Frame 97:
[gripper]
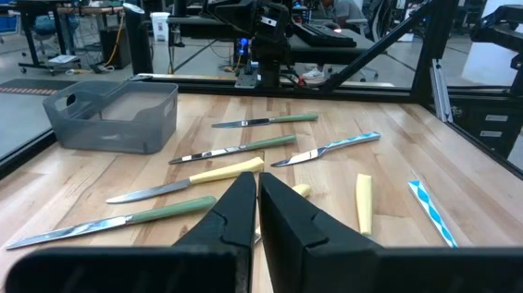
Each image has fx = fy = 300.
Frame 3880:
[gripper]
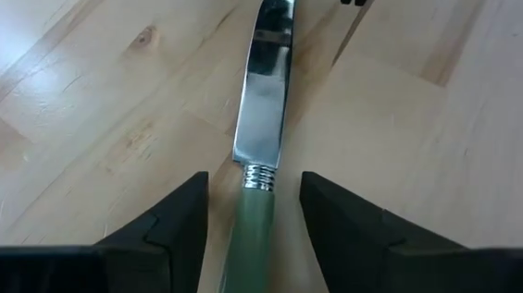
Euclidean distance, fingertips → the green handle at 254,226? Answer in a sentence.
The Euclidean distance from the gripper fingertips to the green handle at 254,226 is 16 mm.
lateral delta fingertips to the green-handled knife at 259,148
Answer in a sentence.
With respect to the gripper tips, the lateral displacement of the green-handled knife at 259,148 is 1 mm right.
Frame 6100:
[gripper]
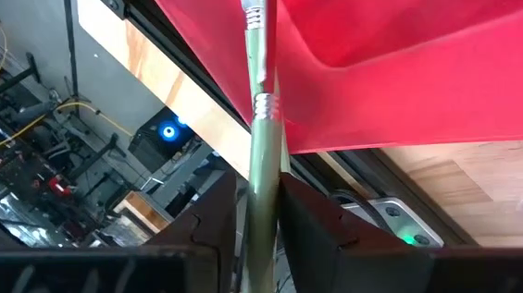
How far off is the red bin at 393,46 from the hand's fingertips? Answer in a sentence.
The red bin at 393,46 is located 111 mm from the end effector's fingertips.
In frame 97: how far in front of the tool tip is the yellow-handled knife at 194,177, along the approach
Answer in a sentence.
The forward offset of the yellow-handled knife at 194,177 from the gripper's fingertips along the gripper's axis is 265 mm.
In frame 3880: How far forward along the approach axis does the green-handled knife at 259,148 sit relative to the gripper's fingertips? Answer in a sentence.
Moving straight along its axis, the tool tip reaches the level of the green-handled knife at 259,148 after 6 mm.
